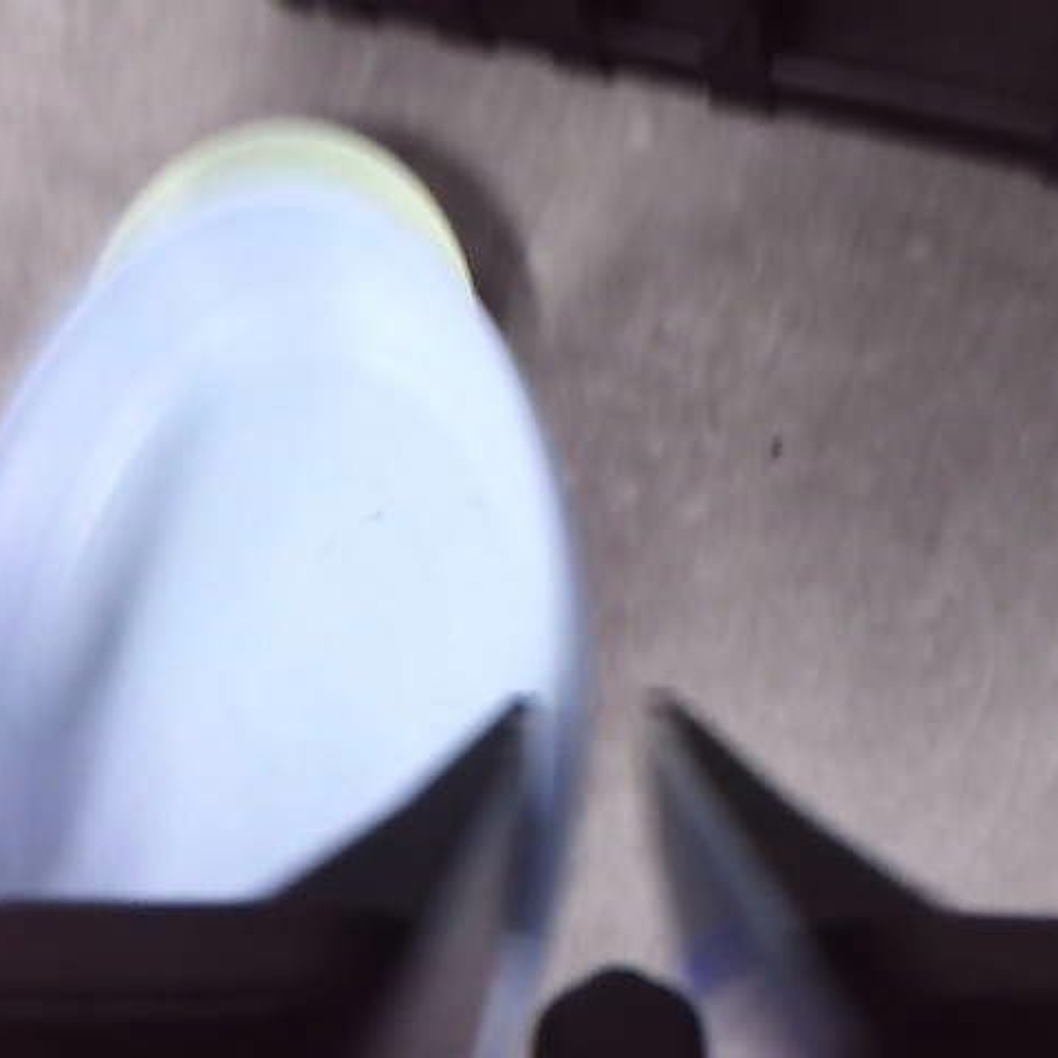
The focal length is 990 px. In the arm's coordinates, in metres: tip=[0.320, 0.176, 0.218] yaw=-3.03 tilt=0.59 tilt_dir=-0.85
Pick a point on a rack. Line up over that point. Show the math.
Rack: pixel (940, 80)
Spot straight below the gripper: (605, 717)
Gap right in the picture ≈ 0.041 m
Gap up in the picture ≈ 0.183 m
Picture right, in the arm's axes = (cos(yaw), sin(yaw)) = (cos(-3.03), sin(-3.03)) = (-0.994, -0.111)
Picture up, in the arm's axes = (-sin(yaw), cos(yaw)) = (0.111, -0.994)
Move = gap right × picture right + gap up × picture up = 0.041 × (-0.994, -0.111) + 0.183 × (0.111, -0.994) = (-0.020, -0.186) m
Target = tip + move = (0.320, 0.176) + (-0.020, -0.186) = (0.300, -0.010) m
Length of the move = √((-0.020)² + (-0.186)²) = 0.187 m
Lined up already (within 0.02 m)? 0.187 ≥ 0.02, so no
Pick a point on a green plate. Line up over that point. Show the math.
Green plate: pixel (292, 162)
Spot straight below the gripper: (605, 717)
Gap right in the picture ≈ -0.193 m
Gap up in the picture ≈ 0.189 m
Picture right, in the arm's axes = (cos(yaw), sin(yaw)) = (cos(-3.03), sin(-3.03)) = (-0.994, -0.111)
Picture up, in the arm's axes = (-sin(yaw), cos(yaw)) = (0.111, -0.994)
Move = gap right × picture right + gap up × picture up = -0.193 × (-0.994, -0.111) + 0.189 × (0.111, -0.994) = (0.213, -0.166) m
Target = tip + move = (0.320, 0.176) + (0.213, -0.166) = (0.533, 0.010) m
Length of the move = √(0.213² + (-0.166)²) = 0.270 m
Lined up already (within 0.02 m)? 0.270 ≥ 0.02, so no
